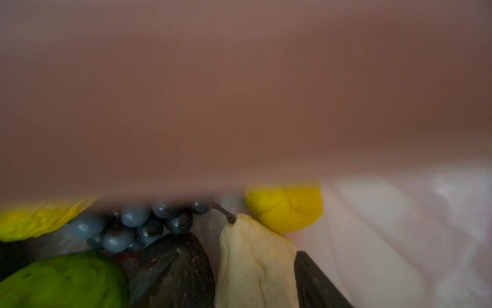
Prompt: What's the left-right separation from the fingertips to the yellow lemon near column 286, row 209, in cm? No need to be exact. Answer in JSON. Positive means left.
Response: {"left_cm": -3}

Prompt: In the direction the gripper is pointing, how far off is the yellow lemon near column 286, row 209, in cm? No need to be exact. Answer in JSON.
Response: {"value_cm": 4}

